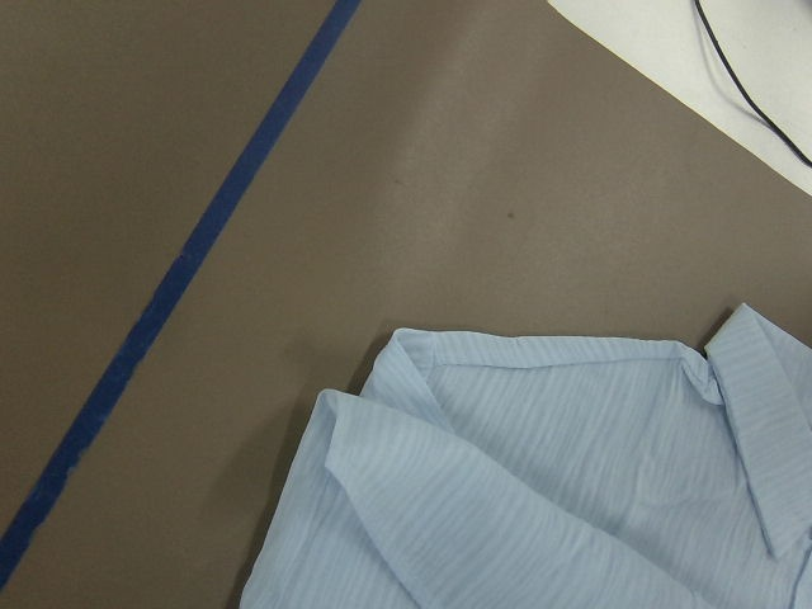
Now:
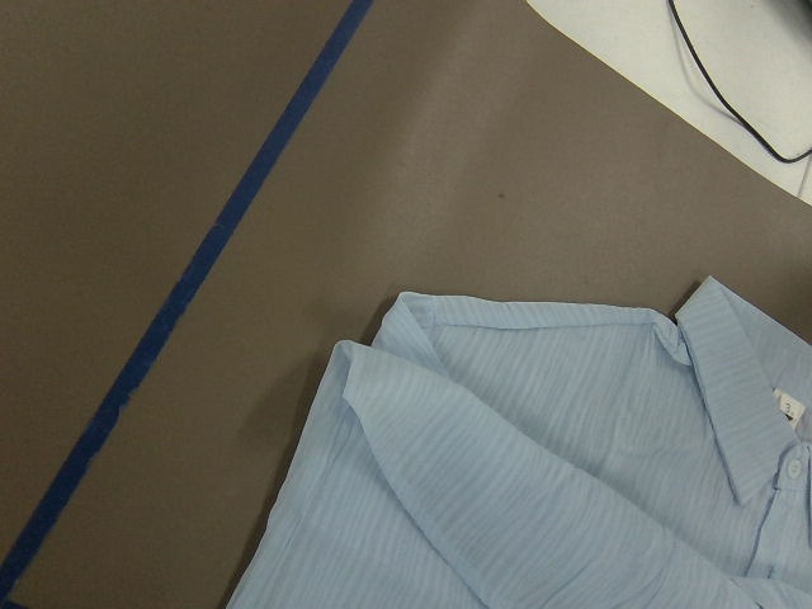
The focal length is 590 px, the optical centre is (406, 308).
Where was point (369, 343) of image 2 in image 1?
[359, 391]
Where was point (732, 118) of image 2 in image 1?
[759, 120]
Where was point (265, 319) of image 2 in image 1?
[239, 363]
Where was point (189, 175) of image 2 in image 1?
[151, 197]
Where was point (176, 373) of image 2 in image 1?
[135, 429]
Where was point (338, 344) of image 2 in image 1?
[322, 394]
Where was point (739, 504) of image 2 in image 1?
[773, 558]
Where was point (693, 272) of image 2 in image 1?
[724, 298]
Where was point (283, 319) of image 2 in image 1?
[260, 362]
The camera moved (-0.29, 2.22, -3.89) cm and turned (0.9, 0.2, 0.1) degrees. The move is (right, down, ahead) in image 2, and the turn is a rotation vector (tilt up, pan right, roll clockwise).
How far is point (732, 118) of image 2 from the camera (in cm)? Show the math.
Same point in image 1: (759, 120)
Lens distortion: small
Without the rotation = (759, 120) rotated by (-0.9, -0.2, -0.1) degrees = (754, 130)
Shift in x = 754 - 732 = 22 px
Pixels from centre = 754 - 406 = 348 px
Depth = (focal length · move right - pixels from centre · move ahead) / shift = (590 · (-0.29) - 348 · (-3.89)) / 22 = (-171.1 - (-1353.72)) / 22 = 1182.62 / 22 = 53.8 cm
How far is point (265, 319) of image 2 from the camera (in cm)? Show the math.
Same point in image 1: (239, 363)
Lens distortion: small
Without the rotation = (239, 363) rotated by (-0.9, -0.2, -0.1) degrees = (237, 373)
Shift in y = 373 - 319 = 54 px
Pixels from centre = 373 - 308 = 65 px
Depth = (focal length · move down - pixels from centre · move ahead) / shift = (590 · 2.22 - 65 · (-3.89)) / 54 = (1309.8 - (-252.85)) / 54 = 1562.65 / 54 = 28.9 cm
